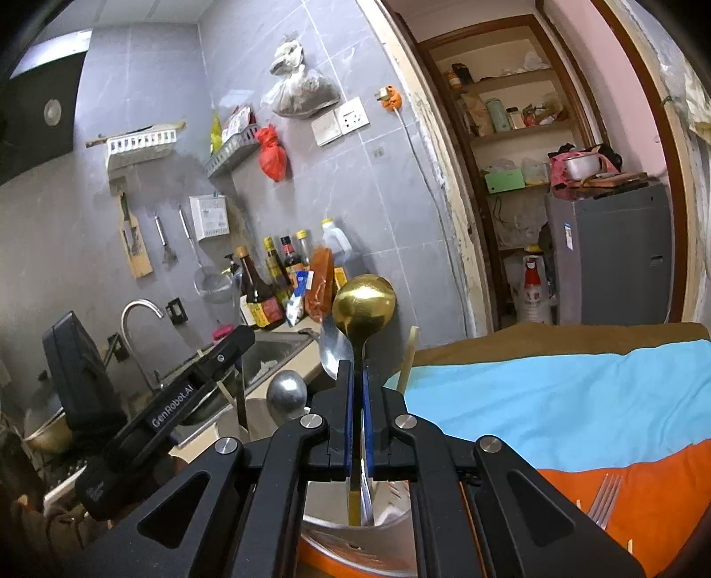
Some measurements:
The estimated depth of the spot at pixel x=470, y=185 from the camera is 666 mm.
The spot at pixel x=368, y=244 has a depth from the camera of 759 mm.
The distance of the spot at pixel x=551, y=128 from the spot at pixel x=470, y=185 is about 1363 mm.
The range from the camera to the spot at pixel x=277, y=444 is 68 mm.
